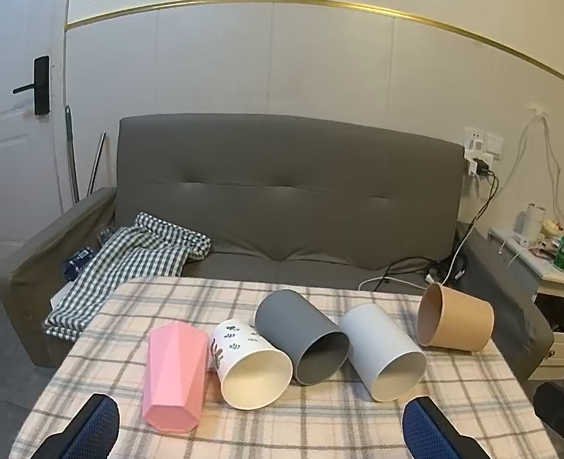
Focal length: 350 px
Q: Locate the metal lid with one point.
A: I can't spot any metal lid.
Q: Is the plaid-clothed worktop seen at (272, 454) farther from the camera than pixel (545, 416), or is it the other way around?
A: The plaid-clothed worktop seen at (272, 454)
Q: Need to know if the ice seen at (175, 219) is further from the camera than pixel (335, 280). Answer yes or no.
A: I can't spot any ice.
